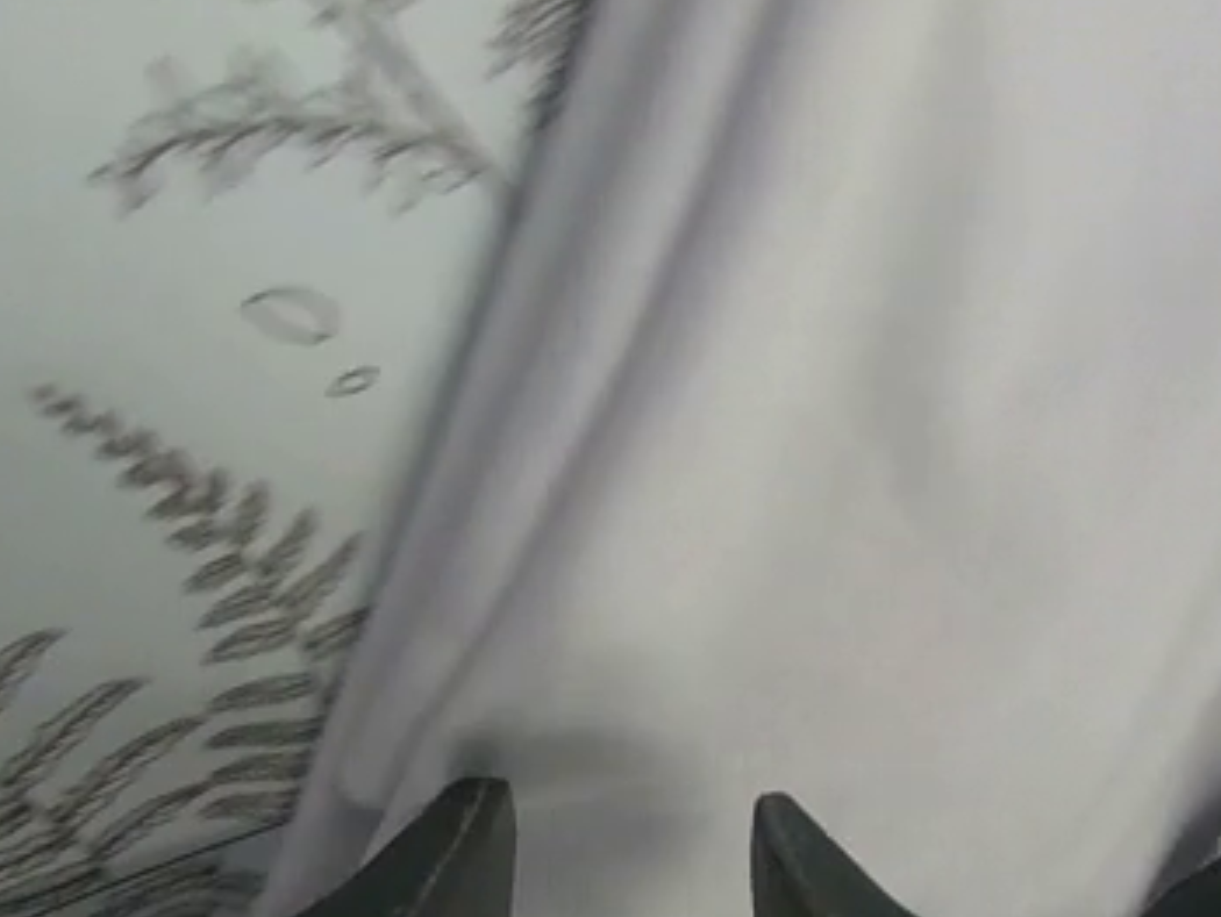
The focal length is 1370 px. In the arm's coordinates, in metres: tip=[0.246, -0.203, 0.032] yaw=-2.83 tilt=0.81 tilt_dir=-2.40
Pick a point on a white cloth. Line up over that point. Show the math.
White cloth: pixel (1044, 186)
Going straight down, the gripper lands at: (550, 772)
Offset right in the image ~ 0.072 m
Offset up in the image ~ 0.055 m
Image right, in the arm's axes = (cos(yaw), sin(yaw)) = (cos(-2.83), sin(-2.83)) = (-0.952, -0.307)
Image up, in the arm's axes = (-sin(yaw), cos(yaw)) = (0.307, -0.952)
Move = offset right * image right + offset up * image up = 0.072 * (-0.952, -0.307) + 0.055 * (0.307, -0.952) = (-0.052, -0.074) m
New position = tip + move = (0.246, -0.203) + (-0.052, -0.074) = (0.194, -0.277) m
Length of the move = sqrt((-0.052)**2 + (-0.074)**2) = 0.090 m
Lined up before moving (within 0.02 m)? 0.090 >= 0.02, so no
